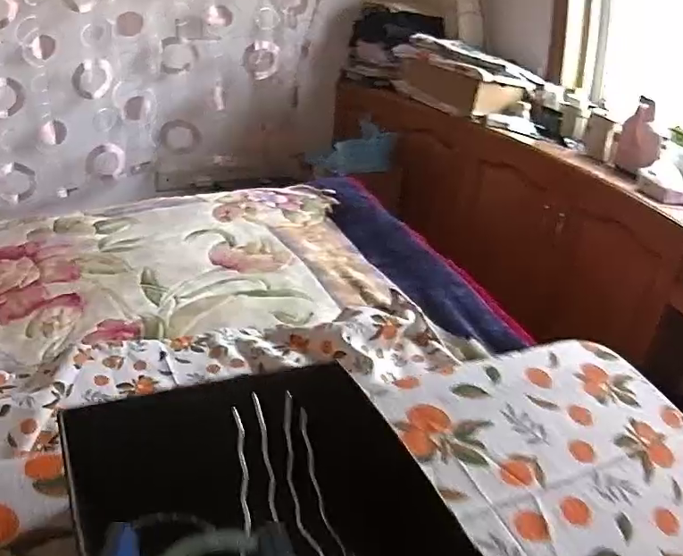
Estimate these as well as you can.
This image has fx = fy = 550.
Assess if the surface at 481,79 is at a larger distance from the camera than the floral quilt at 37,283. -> yes
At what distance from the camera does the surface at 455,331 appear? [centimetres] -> Looks like 95.8 cm.
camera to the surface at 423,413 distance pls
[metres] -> About 0.317 m.
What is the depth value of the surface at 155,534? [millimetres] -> Roughly 200 mm.
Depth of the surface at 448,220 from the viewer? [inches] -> I'd say 71.8 in.
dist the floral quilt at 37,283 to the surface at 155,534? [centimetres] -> 84.1 cm or so.
